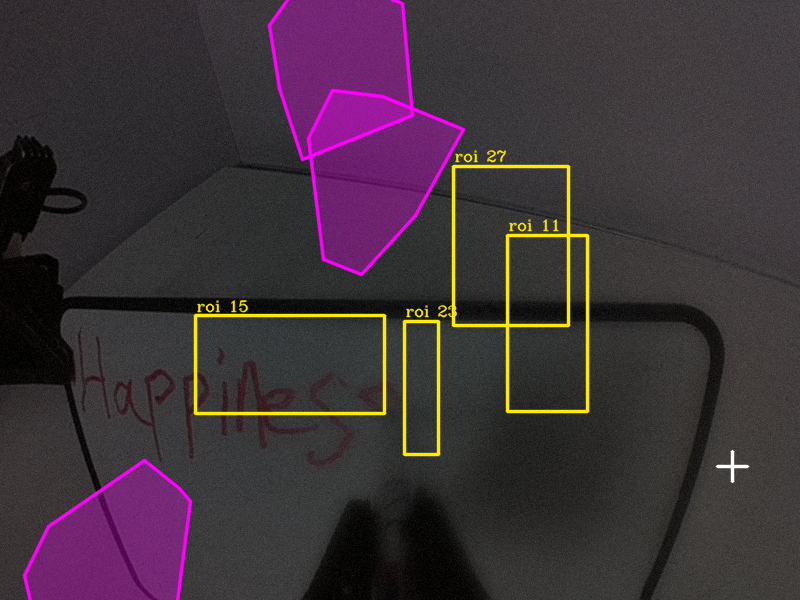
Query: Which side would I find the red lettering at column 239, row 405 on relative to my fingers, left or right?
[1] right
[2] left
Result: [2]
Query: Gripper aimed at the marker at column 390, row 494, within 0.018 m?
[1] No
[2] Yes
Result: [2]
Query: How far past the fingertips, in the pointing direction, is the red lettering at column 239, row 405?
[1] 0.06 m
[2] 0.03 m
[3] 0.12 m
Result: [1]
